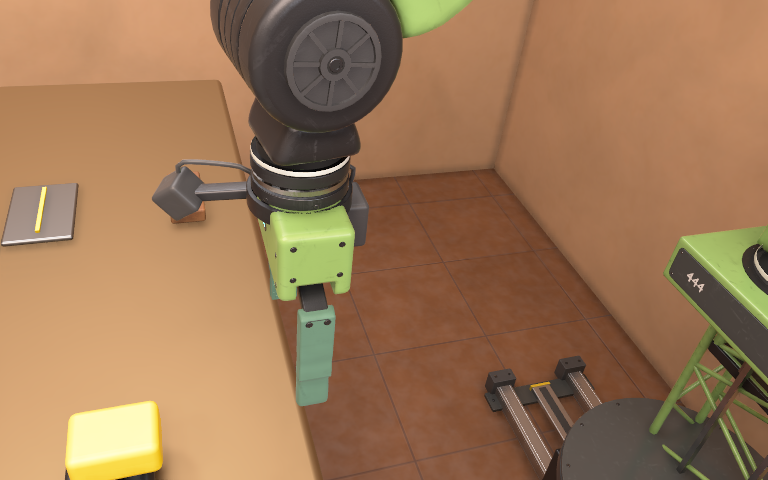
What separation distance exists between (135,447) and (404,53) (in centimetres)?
197.3

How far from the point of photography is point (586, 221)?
7.178ft

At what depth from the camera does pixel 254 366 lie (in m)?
0.75

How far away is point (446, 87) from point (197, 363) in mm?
1928

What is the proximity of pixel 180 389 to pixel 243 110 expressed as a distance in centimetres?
170.6

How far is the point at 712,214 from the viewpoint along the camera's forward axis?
166.4 cm

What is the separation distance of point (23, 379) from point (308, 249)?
1.614 feet

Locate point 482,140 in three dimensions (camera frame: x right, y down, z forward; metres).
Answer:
(0.412, -0.416, 2.677)

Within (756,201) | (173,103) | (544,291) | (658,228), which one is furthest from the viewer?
(544,291)

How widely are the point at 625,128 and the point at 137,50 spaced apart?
1.54 m

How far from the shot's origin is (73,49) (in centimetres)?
198.1

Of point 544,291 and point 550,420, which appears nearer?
point 550,420

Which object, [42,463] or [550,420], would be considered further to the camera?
[550,420]

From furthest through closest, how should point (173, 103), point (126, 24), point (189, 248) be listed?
point (126, 24), point (173, 103), point (189, 248)

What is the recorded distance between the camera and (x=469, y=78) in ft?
8.11

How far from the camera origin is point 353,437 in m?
1.64

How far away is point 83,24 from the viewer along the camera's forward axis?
1.95 meters

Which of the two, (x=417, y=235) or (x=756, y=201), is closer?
(x=756, y=201)

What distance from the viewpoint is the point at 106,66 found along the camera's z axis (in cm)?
204.1

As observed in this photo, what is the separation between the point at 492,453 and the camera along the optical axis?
164.5 centimetres

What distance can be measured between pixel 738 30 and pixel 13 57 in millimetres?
2015

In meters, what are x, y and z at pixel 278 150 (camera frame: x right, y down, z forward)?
(-0.061, -0.051, 0.367)

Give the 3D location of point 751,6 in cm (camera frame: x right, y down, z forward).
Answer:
(85.4, -54.3, 148.9)
